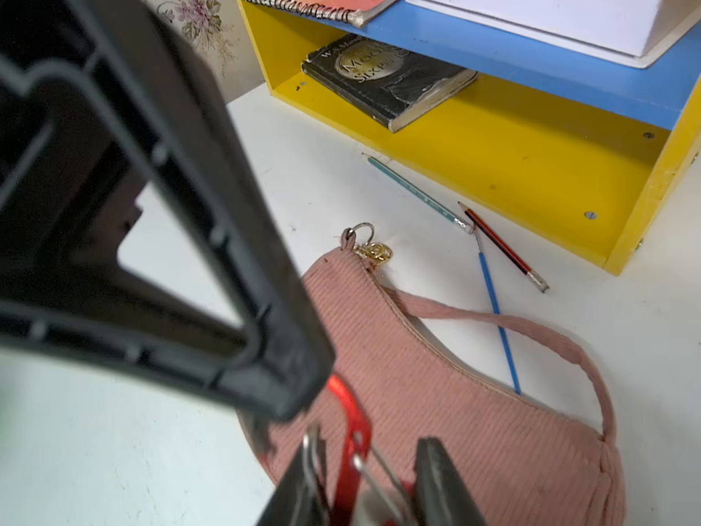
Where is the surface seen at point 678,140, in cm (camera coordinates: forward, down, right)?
(21.2, -6.7, 19.2)

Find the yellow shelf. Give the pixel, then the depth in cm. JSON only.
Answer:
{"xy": [524, 161], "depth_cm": 38.7}

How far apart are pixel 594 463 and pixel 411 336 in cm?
12.9

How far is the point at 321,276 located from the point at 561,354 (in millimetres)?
185

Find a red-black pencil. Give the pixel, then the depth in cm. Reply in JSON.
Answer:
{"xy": [503, 247], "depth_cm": 34.0}

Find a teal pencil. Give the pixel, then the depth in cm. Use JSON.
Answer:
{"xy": [416, 190], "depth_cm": 40.1}

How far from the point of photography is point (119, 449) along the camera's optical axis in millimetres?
313

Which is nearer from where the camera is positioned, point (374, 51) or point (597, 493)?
point (597, 493)

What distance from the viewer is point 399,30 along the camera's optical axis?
322mm

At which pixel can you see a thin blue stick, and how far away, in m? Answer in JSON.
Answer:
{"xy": [509, 360], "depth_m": 0.289}

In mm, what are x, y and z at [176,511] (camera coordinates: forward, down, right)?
(279, 160, -120)

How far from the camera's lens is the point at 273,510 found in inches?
2.92

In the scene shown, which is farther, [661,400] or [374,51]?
[374,51]

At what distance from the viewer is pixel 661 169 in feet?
0.755

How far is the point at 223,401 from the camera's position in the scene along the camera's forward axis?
7.3cm

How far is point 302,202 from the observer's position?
43.4cm

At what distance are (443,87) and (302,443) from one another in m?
0.460

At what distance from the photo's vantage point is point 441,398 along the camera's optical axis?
26.7 centimetres

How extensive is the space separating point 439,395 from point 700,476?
6.24 inches

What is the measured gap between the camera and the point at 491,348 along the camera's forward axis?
0.978 feet

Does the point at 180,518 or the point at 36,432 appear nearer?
the point at 180,518

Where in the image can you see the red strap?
[361, 430]
